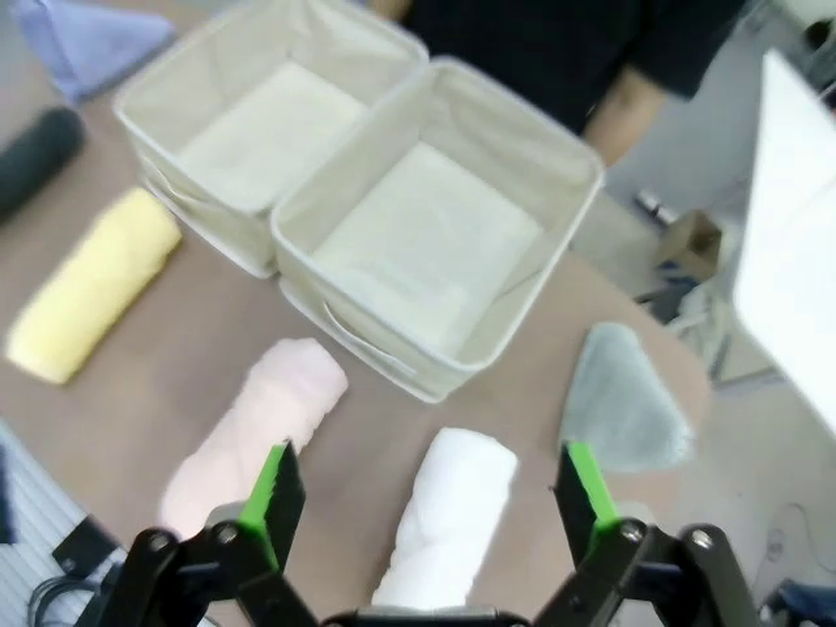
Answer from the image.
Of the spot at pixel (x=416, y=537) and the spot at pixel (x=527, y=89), the spot at pixel (x=527, y=89) is higher.
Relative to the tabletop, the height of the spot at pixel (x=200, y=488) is 7 centimetres.
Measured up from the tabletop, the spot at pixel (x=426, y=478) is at 5 centimetres.
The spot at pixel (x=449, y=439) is 6 centimetres above the tabletop.
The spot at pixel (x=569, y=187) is 10 centimetres above the tabletop.
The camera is 49 centimetres above the tabletop.
